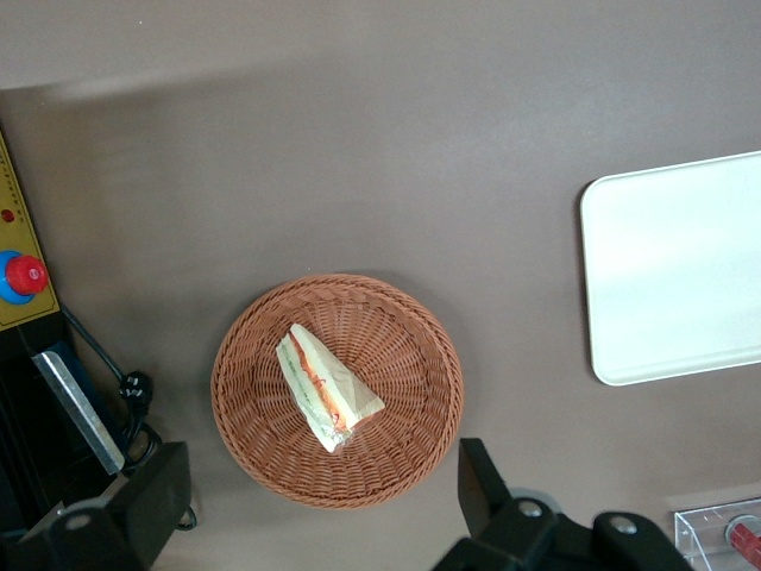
Give me the width of the round reddish-brown wicker basket @ (409, 346), please.
[A] 418 millimeters
[B] 292 millimeters
[C] 204 millimeters
[D] 597 millimeters
=> [B]
camera to the sandwich @ (327, 387) distance pls
[A] 347 millimeters
[B] 687 millimeters
[C] 488 millimeters
=> [C]
Let me know the depth of the round reddish-brown wicker basket @ (409, 346).
[A] 569 millimeters
[B] 338 millimeters
=> [A]
